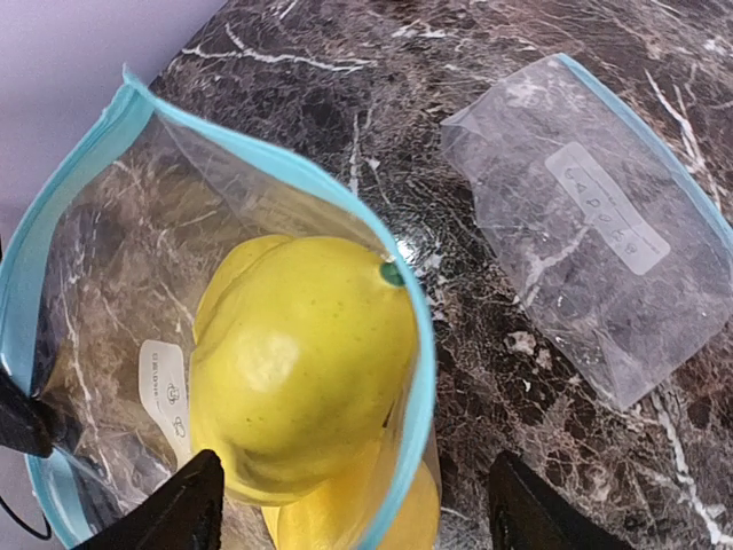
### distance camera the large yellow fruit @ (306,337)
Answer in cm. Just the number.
8

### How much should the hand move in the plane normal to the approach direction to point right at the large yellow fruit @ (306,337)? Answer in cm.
1 left and 4 up

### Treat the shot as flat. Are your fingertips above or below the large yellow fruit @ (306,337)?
below

